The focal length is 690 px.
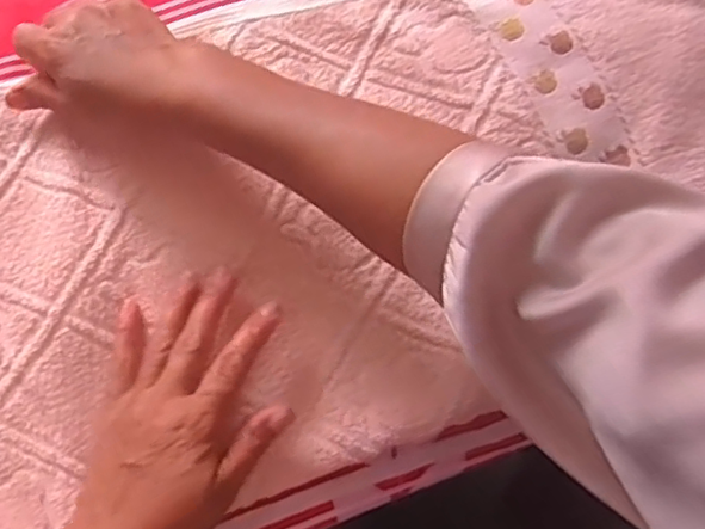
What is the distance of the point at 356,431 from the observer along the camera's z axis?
42.1 cm

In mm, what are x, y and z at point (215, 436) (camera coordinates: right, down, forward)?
(-77, 94, 370)

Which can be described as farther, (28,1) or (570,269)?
(28,1)

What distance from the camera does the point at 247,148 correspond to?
371 mm

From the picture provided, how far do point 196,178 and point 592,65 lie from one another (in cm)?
28.6

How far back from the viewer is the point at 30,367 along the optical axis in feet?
1.277

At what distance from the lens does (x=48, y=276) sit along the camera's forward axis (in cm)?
40.4

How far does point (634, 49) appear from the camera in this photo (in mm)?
522

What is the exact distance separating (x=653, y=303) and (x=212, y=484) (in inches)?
8.87

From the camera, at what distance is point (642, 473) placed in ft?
0.961

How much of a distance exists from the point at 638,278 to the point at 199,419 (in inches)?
8.66

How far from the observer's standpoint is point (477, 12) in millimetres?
515

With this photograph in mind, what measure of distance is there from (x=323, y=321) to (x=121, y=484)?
16.0cm

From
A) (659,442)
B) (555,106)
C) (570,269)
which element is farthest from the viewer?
(555,106)

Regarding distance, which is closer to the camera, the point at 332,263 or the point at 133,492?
the point at 133,492

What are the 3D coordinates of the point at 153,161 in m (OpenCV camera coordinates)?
(-0.128, -0.065, 0.424)

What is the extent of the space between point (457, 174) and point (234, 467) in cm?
19.2

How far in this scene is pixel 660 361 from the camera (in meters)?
0.271

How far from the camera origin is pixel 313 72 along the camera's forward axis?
476 mm

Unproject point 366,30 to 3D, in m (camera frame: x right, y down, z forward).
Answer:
(0.005, -0.162, 0.491)

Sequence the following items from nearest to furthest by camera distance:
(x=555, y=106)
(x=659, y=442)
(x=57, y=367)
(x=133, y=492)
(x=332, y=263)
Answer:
(x=659, y=442), (x=133, y=492), (x=57, y=367), (x=332, y=263), (x=555, y=106)

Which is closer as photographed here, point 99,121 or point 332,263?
point 99,121

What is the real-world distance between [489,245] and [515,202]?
0.021 m
